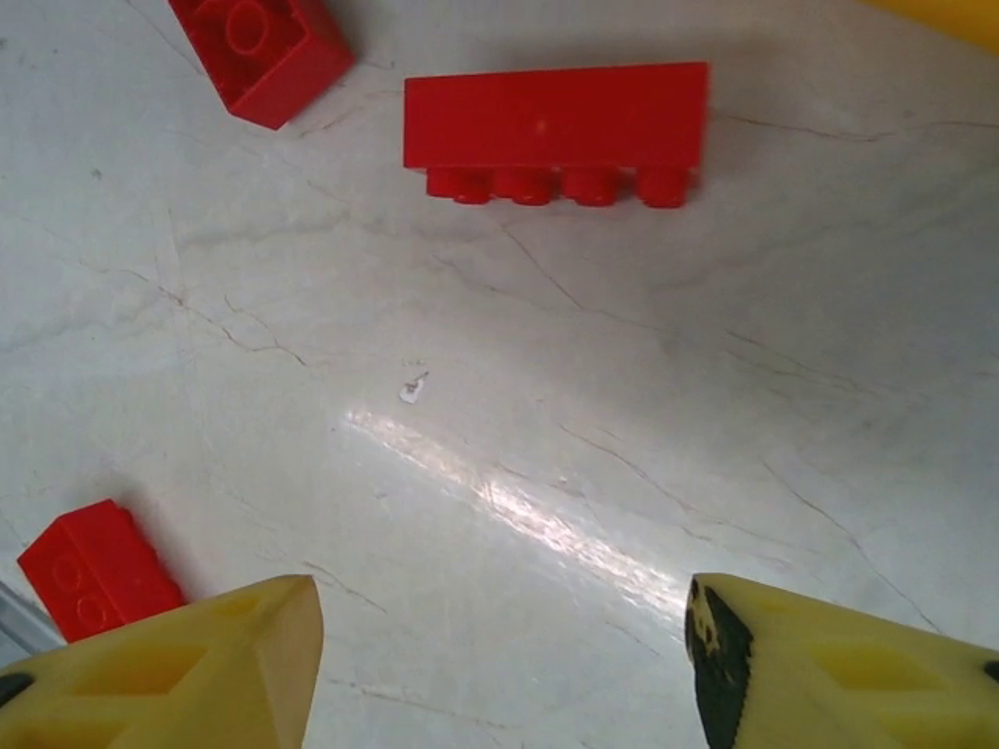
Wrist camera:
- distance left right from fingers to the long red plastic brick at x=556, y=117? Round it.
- 1 centimetre to the right.
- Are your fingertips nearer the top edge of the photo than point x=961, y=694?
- Yes.
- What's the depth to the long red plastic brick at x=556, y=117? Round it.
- Estimated at 12 centimetres.
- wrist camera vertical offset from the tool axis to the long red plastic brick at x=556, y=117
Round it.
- Looks like 6 centimetres up.
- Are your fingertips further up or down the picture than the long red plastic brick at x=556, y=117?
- In the picture, the fingertips appear further down.
